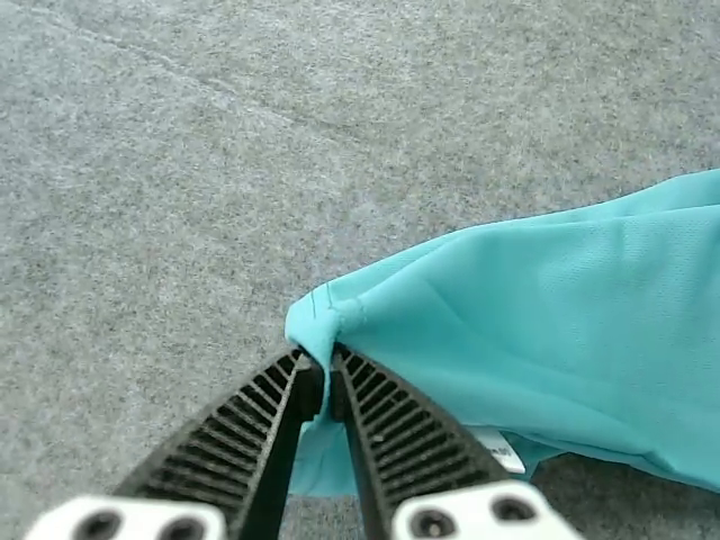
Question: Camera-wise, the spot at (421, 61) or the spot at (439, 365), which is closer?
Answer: The spot at (439, 365).

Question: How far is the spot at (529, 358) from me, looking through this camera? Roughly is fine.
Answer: ~18 cm.

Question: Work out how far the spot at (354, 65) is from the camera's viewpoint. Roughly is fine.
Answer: ~28 cm.

